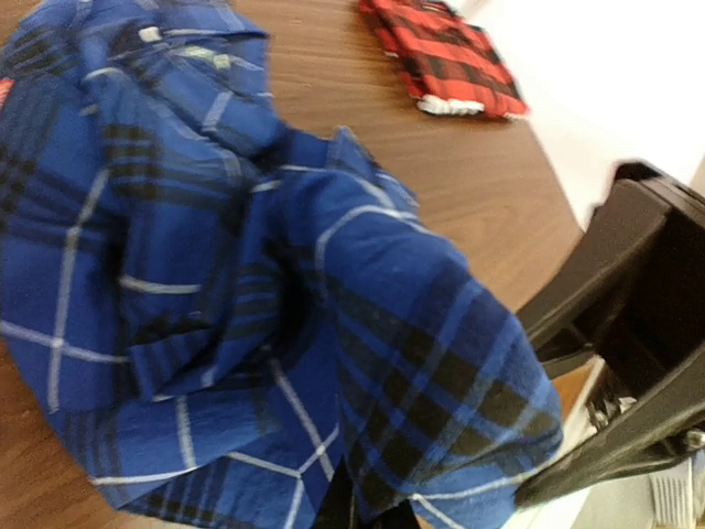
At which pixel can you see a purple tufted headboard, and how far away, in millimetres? I don't see any purple tufted headboard in this image.
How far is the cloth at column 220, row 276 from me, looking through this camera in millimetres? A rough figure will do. approx. 163mm
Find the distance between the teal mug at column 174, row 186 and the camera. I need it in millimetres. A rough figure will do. This photo doesn't show any teal mug.
